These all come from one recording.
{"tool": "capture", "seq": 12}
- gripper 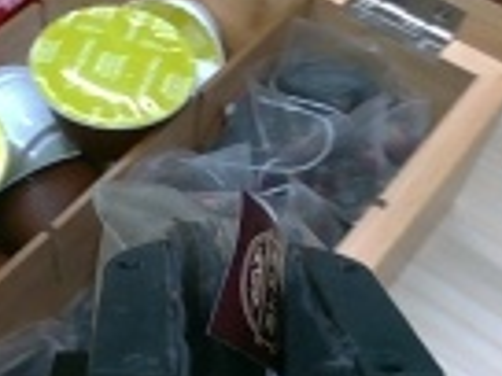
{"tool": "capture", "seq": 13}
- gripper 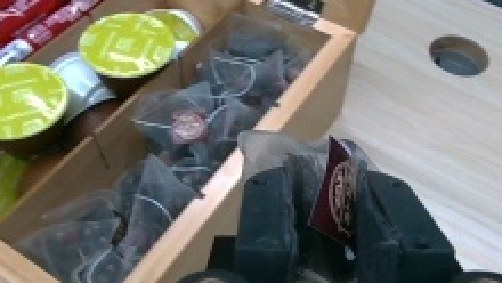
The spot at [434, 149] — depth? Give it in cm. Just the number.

34.9

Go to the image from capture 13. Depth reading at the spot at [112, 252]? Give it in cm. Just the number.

24.9

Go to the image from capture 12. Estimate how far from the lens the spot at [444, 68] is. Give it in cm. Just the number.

29.0

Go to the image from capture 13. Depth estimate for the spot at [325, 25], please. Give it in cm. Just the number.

31.9

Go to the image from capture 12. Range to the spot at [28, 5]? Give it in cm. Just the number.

29.9

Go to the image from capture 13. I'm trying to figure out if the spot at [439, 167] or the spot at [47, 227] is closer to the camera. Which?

spot at [47, 227]

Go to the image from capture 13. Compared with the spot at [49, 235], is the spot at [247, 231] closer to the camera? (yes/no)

yes

